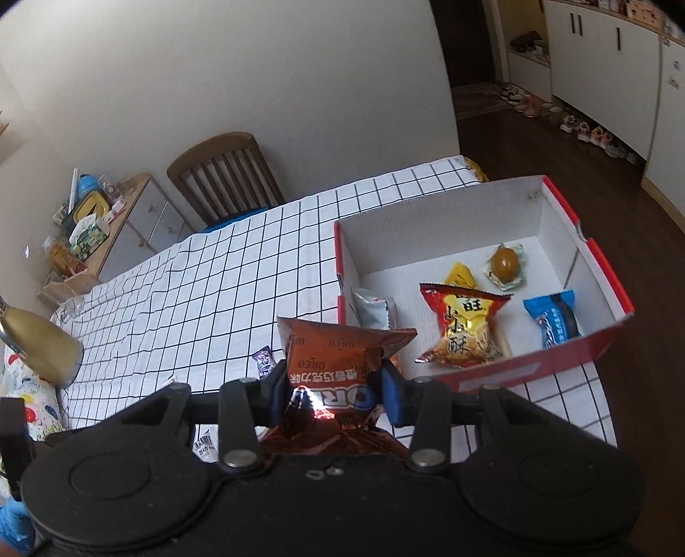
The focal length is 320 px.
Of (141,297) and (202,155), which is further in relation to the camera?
(202,155)

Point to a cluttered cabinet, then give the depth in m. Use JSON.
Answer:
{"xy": [99, 232], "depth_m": 0.855}

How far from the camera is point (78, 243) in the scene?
0.826 metres

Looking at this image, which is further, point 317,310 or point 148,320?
point 148,320

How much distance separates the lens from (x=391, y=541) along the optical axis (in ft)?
0.120

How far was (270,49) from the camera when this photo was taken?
848 mm

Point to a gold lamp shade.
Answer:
(39,343)

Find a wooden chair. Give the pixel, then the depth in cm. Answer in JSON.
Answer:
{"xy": [227, 176], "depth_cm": 119.0}

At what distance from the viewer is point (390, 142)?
3.925 ft

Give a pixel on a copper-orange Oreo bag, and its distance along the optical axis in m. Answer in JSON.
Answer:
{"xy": [338, 356], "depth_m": 0.125}

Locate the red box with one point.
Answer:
(617, 296)

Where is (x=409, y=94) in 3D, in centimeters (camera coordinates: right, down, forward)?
(28.3, -76.2, 103.6)

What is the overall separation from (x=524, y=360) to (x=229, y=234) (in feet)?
1.916

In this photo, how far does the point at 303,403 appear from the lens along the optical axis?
0.369 feet

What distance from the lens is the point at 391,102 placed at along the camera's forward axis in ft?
3.465

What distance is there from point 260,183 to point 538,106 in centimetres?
214.1

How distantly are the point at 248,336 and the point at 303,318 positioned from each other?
3.51 inches

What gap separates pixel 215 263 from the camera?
594 millimetres

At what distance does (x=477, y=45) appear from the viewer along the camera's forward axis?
1950 millimetres

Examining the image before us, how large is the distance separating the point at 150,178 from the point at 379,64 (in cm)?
101.8

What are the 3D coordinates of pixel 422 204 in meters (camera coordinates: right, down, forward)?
(0.102, -0.105, 0.359)

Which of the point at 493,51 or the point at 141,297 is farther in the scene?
the point at 493,51
